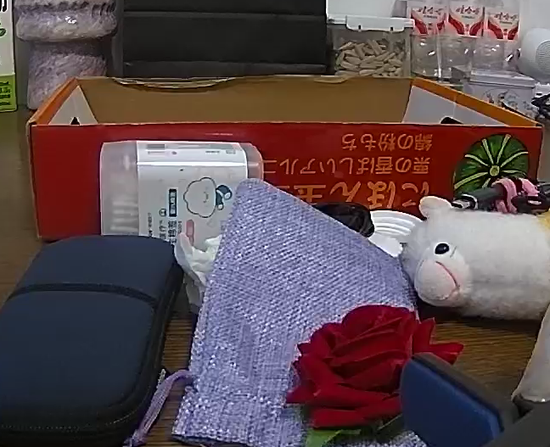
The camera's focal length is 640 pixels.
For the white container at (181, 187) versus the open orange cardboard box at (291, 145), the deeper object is the open orange cardboard box.
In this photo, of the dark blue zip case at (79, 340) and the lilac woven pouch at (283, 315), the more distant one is the lilac woven pouch.
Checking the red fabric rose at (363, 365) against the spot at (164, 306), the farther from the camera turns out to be the spot at (164, 306).
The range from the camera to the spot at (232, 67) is 77.8 centimetres.
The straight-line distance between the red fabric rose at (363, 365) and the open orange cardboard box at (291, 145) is 19.4 centimetres.
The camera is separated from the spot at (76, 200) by 35.7 centimetres.
